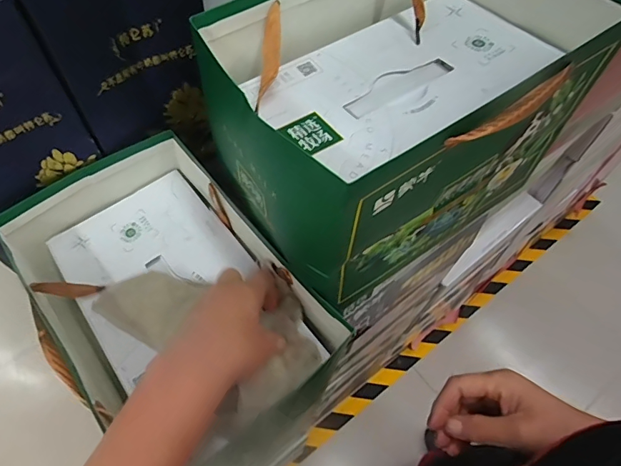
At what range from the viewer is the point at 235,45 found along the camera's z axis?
35.2 centimetres

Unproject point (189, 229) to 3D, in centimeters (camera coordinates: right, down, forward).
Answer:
(-13.1, -0.4, 46.1)

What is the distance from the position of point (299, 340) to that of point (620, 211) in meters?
1.748

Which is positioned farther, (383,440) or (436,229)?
(383,440)

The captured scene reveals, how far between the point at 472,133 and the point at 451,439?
280 mm

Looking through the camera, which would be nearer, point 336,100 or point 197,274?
point 336,100

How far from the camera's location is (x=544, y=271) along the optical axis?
165.9 cm

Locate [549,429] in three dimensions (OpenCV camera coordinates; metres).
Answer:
(0.185, 0.152, 0.379)

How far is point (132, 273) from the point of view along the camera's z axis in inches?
17.13

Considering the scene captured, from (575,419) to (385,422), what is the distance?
3.475 ft

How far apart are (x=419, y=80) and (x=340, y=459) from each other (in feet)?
3.973

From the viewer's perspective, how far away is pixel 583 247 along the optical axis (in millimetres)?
1683

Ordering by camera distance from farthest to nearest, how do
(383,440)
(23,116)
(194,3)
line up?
(383,440) > (194,3) > (23,116)

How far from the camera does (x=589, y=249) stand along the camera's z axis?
168.6cm

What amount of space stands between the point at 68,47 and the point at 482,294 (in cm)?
144.0

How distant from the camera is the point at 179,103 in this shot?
448mm

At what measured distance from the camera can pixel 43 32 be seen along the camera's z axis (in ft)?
1.004

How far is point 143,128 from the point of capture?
1.427 feet

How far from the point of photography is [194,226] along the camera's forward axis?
1.519 ft

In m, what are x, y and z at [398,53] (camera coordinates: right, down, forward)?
(0.078, -0.162, 0.396)

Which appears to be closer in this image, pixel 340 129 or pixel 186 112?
pixel 340 129

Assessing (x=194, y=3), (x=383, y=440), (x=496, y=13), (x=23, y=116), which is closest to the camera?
(x=23, y=116)

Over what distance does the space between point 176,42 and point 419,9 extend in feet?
0.732
